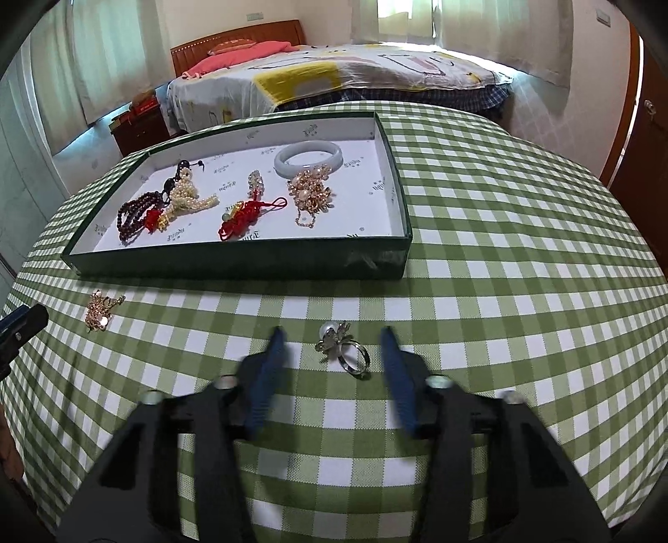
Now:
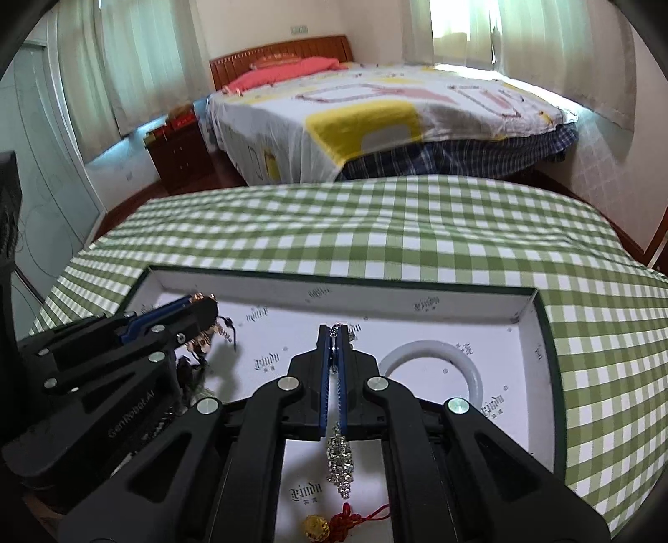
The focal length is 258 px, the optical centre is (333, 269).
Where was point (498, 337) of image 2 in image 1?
[360, 144]
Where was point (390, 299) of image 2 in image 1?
[290, 130]
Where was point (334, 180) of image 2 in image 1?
[272, 111]
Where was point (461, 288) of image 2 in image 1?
[329, 117]
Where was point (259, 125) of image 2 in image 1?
[219, 90]
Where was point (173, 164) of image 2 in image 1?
[137, 147]
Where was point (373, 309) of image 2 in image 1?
[282, 139]
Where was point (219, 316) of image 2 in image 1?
[194, 164]
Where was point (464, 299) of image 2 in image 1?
[331, 123]
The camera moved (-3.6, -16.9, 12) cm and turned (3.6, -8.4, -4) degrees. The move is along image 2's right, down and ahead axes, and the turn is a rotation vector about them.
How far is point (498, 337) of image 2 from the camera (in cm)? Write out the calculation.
Same point in image 1: (360, 144)
Lens distortion: too large to triangulate
Depth ≈ 14.8 cm
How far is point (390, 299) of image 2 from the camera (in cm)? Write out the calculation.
Same point in image 1: (290, 130)
Lens distortion: too large to triangulate
Depth ≈ 16.5 cm
